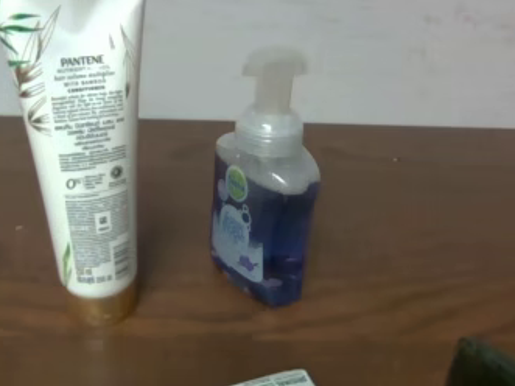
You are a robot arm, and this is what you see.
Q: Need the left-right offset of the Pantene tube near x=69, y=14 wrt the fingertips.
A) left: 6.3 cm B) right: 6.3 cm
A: A
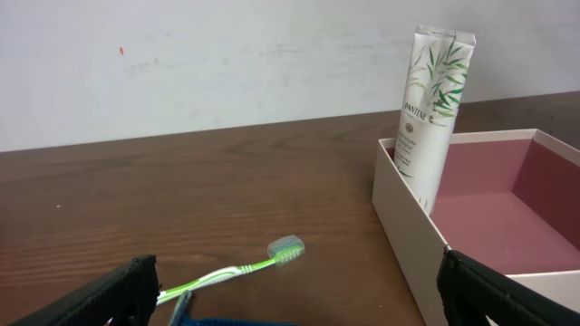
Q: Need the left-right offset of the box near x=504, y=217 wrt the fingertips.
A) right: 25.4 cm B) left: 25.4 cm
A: A
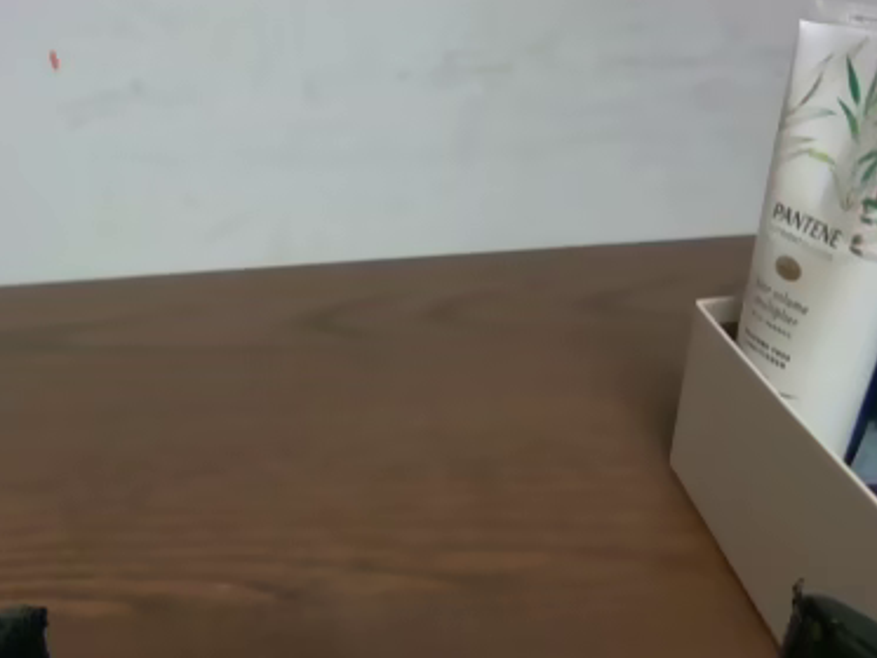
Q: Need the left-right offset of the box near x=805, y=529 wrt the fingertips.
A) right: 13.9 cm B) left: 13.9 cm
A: A
